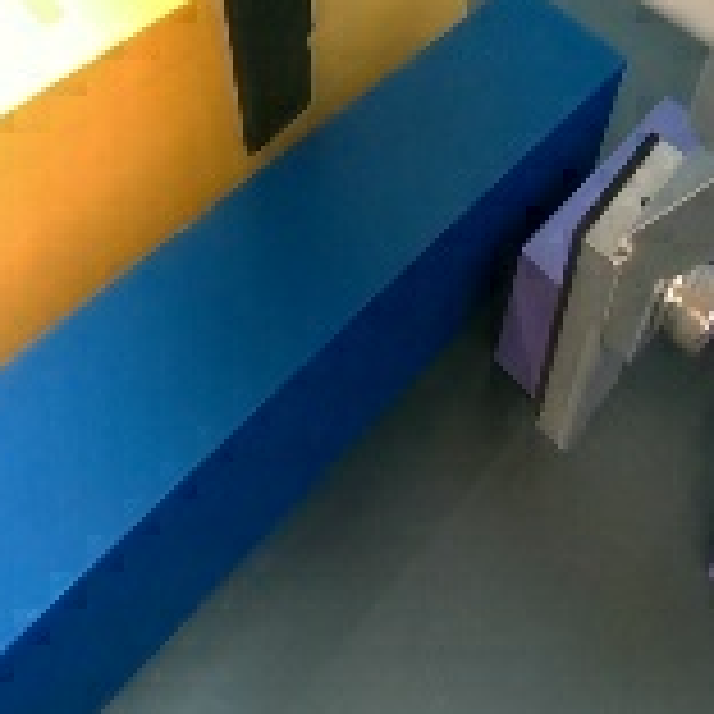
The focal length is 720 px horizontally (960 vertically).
Could you estimate how far the surface at (189, 16) is from the camera (metres)? Format: JSON
Answer: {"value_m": 0.162}
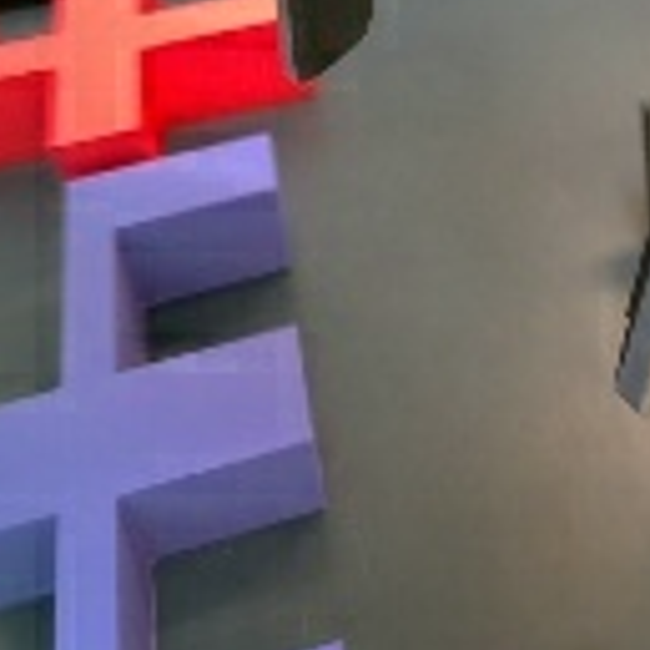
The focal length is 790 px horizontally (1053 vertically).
Could you estimate how far the surface at (2, 612) is from the camera (metres)? Format: JSON
Answer: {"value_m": 0.235}
